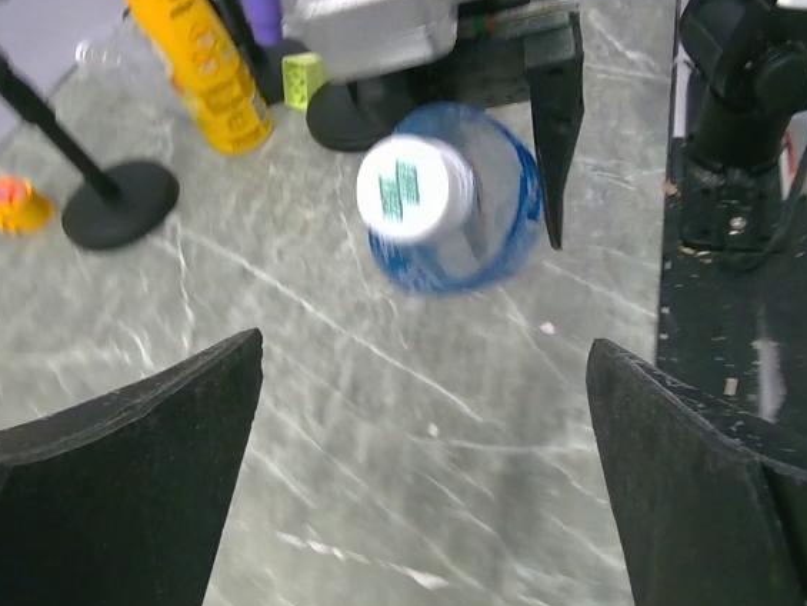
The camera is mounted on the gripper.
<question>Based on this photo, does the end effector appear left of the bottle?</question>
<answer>yes</answer>
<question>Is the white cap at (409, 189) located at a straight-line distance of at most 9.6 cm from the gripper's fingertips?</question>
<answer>yes</answer>
